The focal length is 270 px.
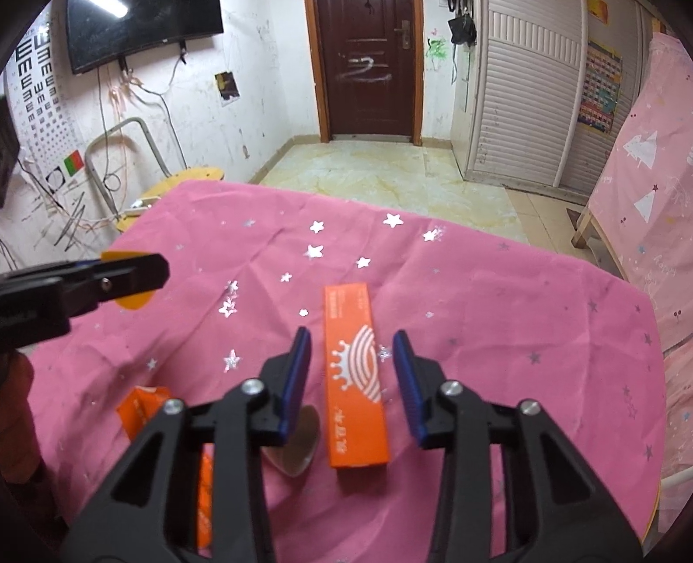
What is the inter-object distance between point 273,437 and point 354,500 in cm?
6.7

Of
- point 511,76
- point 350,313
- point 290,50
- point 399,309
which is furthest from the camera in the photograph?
point 290,50

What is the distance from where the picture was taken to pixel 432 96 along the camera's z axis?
5.688 feet

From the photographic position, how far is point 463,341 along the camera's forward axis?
0.464 feet

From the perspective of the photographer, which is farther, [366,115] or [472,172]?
[366,115]

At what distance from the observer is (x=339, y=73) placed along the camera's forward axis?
175.6 cm

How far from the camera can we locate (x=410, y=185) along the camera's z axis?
5.403 ft

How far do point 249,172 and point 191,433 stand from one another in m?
1.945

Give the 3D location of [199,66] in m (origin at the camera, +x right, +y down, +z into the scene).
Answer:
(-0.792, -1.133, 0.921)

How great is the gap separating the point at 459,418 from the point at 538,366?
10.1cm

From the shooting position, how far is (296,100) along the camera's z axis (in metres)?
1.969

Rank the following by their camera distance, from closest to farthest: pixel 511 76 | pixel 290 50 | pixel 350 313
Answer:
1. pixel 350 313
2. pixel 511 76
3. pixel 290 50

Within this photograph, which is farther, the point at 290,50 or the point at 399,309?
the point at 290,50

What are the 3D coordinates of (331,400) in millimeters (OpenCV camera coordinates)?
(-6, 50, 105)

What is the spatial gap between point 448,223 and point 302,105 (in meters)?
2.399

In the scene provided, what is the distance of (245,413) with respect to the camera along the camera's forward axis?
66 millimetres

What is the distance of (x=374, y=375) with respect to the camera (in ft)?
0.365

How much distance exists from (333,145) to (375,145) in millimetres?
372

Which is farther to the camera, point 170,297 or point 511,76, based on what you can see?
point 511,76

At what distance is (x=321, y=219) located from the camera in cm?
22.0

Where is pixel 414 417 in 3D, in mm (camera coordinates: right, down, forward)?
(22, 44, 77)

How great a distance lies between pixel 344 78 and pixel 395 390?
2.409 m

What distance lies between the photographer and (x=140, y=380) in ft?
0.431
